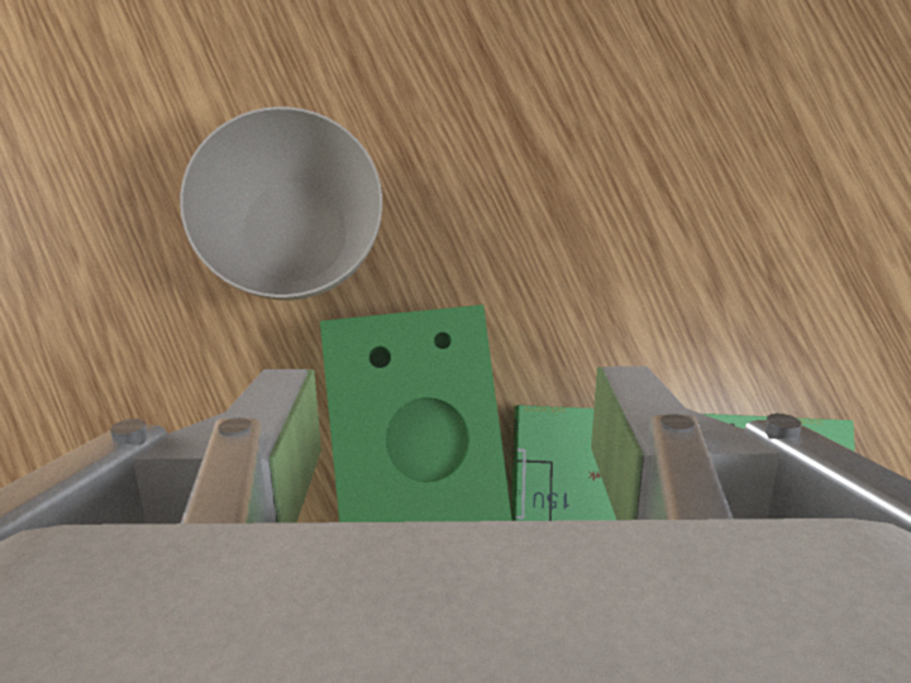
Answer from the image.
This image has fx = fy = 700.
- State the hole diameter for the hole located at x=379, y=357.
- 0.012 m
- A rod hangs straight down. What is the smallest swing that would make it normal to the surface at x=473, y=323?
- 0°
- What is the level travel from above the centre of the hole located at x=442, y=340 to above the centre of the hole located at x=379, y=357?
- 0.036 m
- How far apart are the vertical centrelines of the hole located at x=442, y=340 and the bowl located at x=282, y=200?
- 0.114 m
